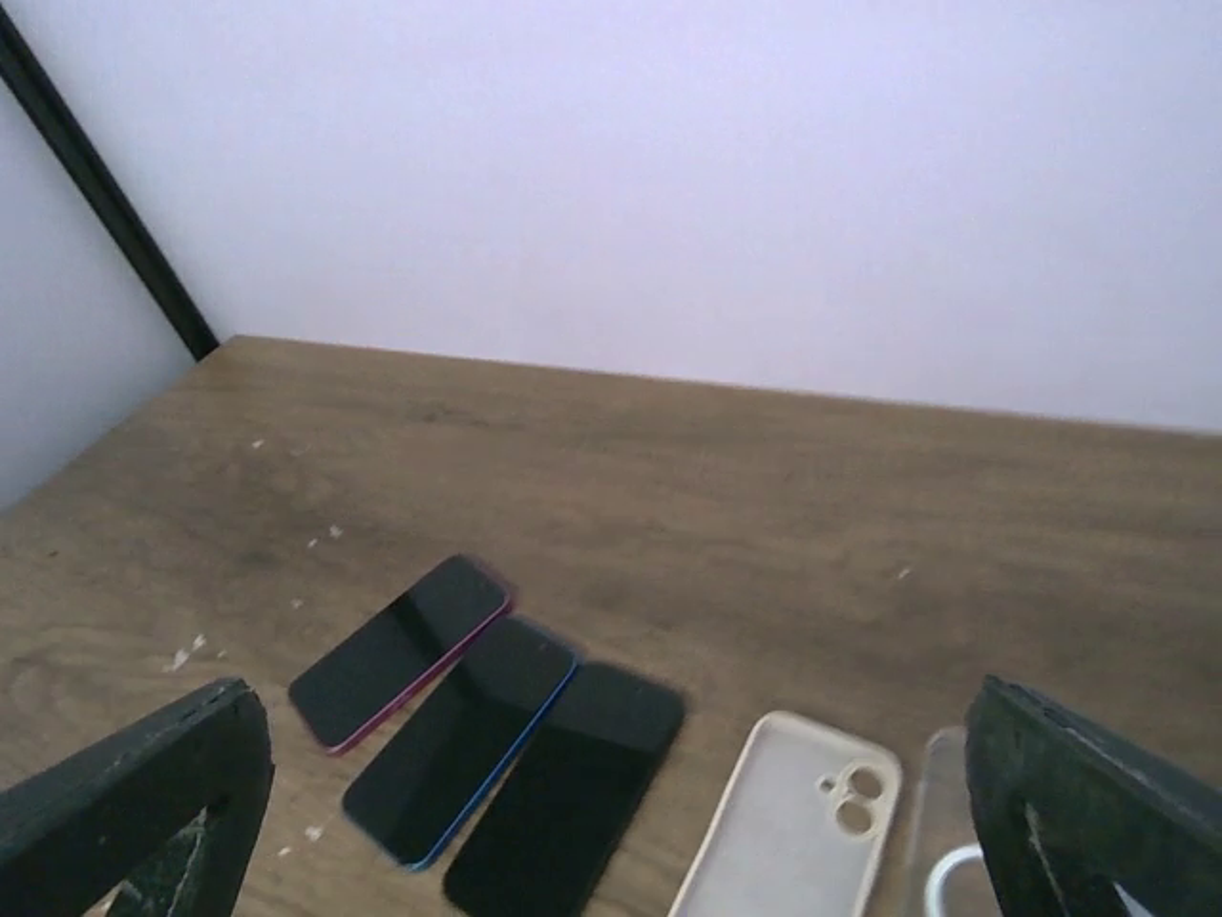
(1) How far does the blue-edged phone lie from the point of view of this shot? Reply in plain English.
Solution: Roughly 41.4 centimetres from the viewpoint.
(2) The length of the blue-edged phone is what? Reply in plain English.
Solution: It's about 14.6 centimetres long.
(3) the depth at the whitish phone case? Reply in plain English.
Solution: 36.2 centimetres.
